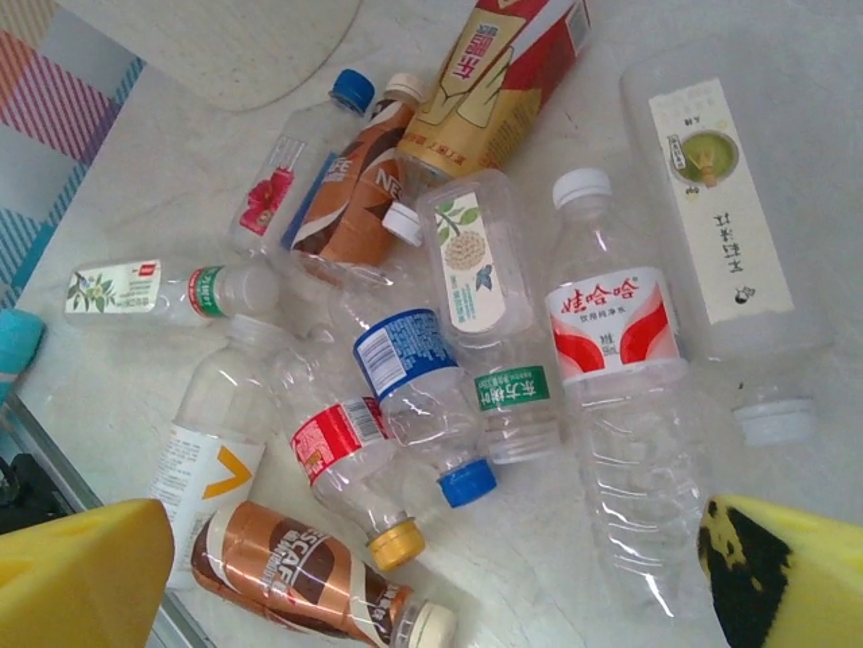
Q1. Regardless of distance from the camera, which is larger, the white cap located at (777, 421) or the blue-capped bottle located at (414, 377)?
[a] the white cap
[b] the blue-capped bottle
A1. [b] the blue-capped bottle

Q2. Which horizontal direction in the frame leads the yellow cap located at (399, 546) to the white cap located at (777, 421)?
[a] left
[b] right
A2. [b] right

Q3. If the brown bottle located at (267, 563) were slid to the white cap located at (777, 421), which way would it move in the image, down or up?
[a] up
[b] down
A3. [a] up

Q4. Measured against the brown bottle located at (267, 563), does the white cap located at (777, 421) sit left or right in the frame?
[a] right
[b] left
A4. [a] right

